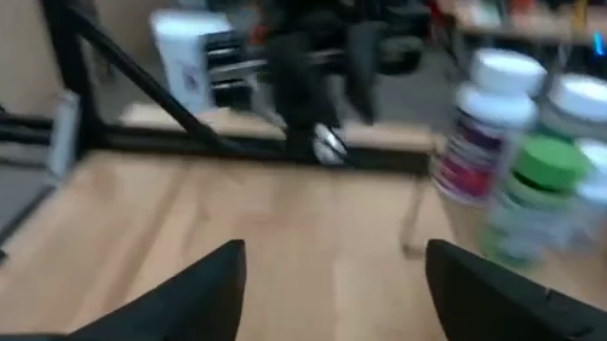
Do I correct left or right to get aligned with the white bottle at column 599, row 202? Right
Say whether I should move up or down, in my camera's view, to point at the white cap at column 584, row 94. Up
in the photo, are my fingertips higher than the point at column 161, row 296 Yes
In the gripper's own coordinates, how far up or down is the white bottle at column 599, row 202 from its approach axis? Down by 2.4 inches
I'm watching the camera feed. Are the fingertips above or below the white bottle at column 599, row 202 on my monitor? Below
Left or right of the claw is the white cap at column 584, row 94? Right
